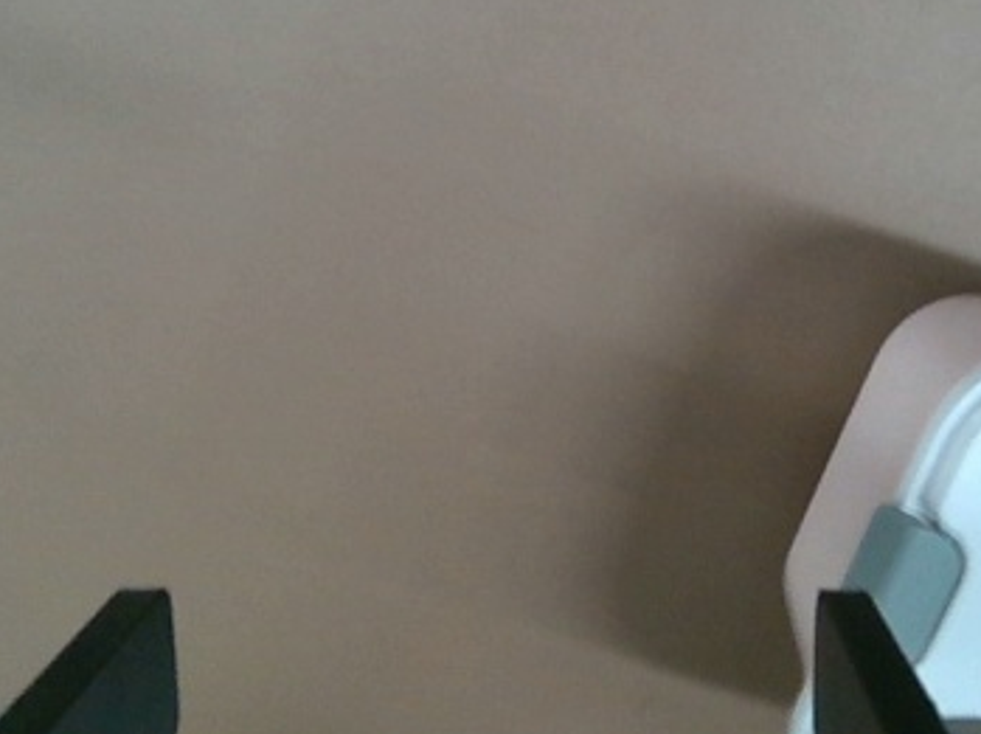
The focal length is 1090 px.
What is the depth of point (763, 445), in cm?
53.9
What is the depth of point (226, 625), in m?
0.565
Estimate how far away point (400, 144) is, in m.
0.509
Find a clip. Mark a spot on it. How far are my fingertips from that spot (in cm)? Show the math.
Where the fingertips would meet: at (496, 660), depth ≈ 16.4 cm
Clip: at (906, 563), depth ≈ 39.3 cm
Ahead = object depth − fingertip depth = 39.3 − 16.4 = 22.9 cm
Right of the fingertips ≈ 13.4 cm
Down from the fingertips ≈ 5.2 cm
Distance = √(ahead² + right² + down²) = √(22.9² + 13.4² + 5.2²) = 27.0 cm
